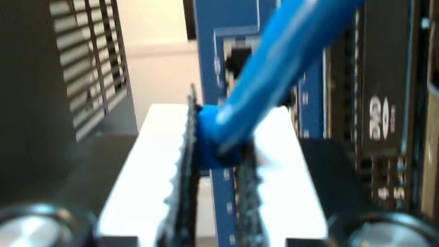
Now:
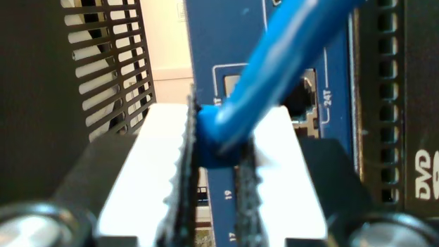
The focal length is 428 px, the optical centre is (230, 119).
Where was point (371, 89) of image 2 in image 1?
[339, 51]
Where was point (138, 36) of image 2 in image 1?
[110, 8]
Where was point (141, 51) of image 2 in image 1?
[113, 23]
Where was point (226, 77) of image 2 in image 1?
[224, 41]
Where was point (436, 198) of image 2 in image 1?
[385, 137]
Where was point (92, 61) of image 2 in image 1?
[70, 31]
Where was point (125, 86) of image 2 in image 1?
[99, 57]
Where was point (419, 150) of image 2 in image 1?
[373, 98]
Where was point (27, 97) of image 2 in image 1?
[13, 63]
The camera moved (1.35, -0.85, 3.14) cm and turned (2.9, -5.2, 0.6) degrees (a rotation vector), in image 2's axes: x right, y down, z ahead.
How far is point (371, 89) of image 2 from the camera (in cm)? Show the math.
Same point in image 1: (339, 51)
Lens distortion: small
Without the rotation = (339, 51) rotated by (-2.9, 5.2, -0.6) degrees = (380, 70)
Disparity in y = 70 - 89 = -19 px
Pixels from centre = 70 - 119 = -49 px
Depth = (focal length * move down - pixels from centre * move ahead) / disparity = (428 * (-0.85) - (-49) * 3.14) / (-19) = (-363.8 - (-153.86)) / (-19) = -209.94 / (-19) = 11.0 cm
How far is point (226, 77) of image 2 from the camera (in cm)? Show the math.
Same point in image 1: (224, 41)
Lens distortion: small
Without the rotation = (224, 41) rotated by (-2.9, 5.2, -0.6) degrees = (262, 63)
Disparity in x = 262 - 226 = 36 px
Pixels from centre = 262 - 230 = 32 px
Depth = (focal length * move right - pixels from centre * move ahead) / disparity = (428 * 1.35 - 32 * 3.14) / 36 = (577.8 - 100.48) / 36 = 477.32 / 36 = 13.3 cm
